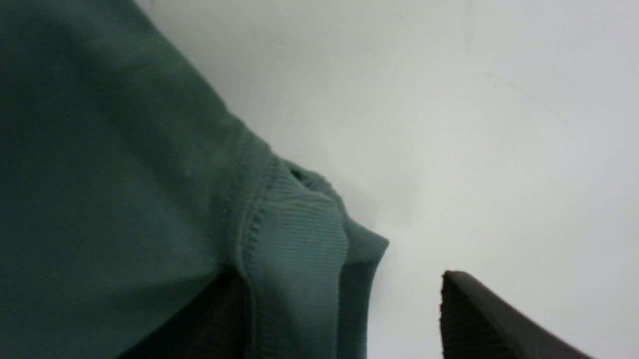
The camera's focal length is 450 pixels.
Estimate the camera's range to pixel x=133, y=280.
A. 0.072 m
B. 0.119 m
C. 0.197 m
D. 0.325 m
B.

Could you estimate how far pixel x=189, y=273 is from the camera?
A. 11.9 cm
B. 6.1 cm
A.

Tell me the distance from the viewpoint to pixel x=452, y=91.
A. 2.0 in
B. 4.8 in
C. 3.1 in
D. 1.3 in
B.

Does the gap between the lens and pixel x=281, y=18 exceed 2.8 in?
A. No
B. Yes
B.

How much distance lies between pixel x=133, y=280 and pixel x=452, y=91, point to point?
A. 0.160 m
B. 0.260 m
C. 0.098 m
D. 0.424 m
C.

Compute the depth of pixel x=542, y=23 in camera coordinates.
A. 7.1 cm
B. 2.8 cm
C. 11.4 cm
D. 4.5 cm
C.

